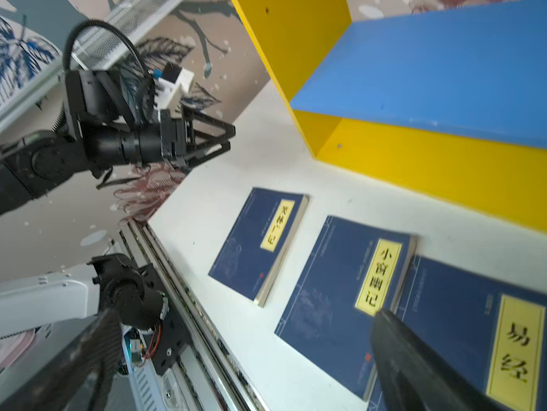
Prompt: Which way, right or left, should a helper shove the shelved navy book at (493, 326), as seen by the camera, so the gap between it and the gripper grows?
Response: Right

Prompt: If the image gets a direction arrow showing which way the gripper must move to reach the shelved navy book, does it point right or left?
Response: Right

